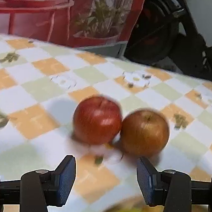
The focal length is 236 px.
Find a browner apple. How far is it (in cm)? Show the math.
Pixel: (144, 132)
Opposite edges: (120, 131), (169, 135)
Size in pixels = √((169 − 120)² + (135 − 131)²) = 49 px
Real size ≈ 6.2 cm
Depth = focal length × real size / size in pixels = 236 × 6.2 / 49 = 29.9 cm
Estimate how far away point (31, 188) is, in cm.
8.7
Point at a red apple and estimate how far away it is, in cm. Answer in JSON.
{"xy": [97, 120], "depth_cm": 27.1}
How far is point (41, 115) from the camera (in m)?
0.32
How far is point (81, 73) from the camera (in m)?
0.44
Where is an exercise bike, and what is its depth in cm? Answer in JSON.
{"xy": [191, 46], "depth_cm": 126.0}
